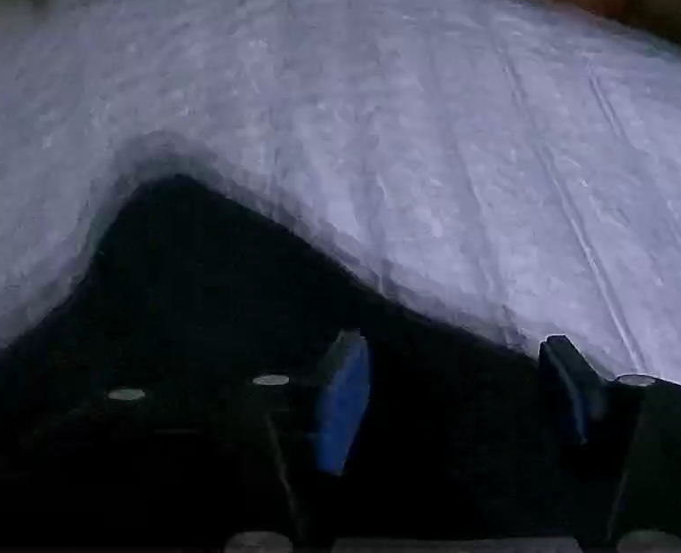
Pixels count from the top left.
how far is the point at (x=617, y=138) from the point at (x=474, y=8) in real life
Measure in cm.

About 18.2 cm

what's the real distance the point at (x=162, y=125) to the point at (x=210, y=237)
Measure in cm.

About 12.6 cm

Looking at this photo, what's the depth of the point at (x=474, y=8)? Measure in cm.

About 46.6 cm

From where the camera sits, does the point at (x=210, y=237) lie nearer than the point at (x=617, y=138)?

Yep

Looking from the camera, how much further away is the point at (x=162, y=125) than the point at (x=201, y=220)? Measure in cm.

About 7.7 cm

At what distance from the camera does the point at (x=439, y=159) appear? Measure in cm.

About 34.2 cm

